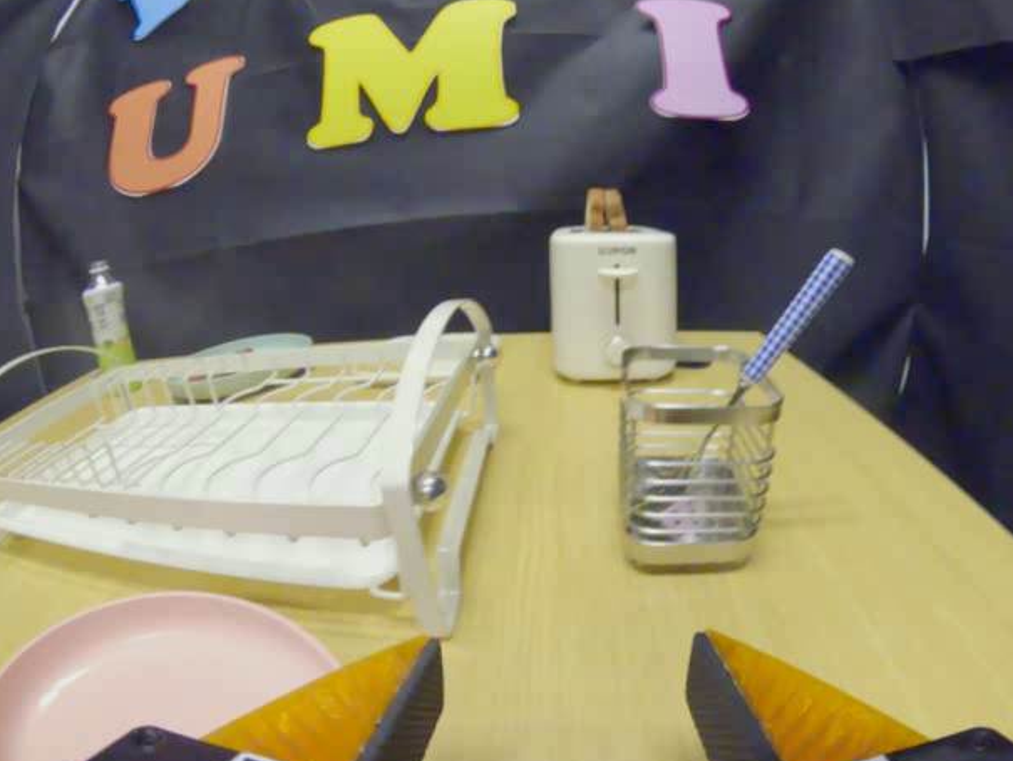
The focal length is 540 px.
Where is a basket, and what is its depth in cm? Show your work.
Location: (695, 478)
Opposite edges: (619, 456), (772, 462)
Size in the image = √((772 - 619)² + (462 - 456)²) = 153 px
True size ≈ 7.3 cm
Depth = focal length · true size / size in the image = 540 · 7.3 / 153 = 25.8 cm
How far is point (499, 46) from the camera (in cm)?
61.3
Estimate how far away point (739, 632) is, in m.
0.222
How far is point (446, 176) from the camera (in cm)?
70.4
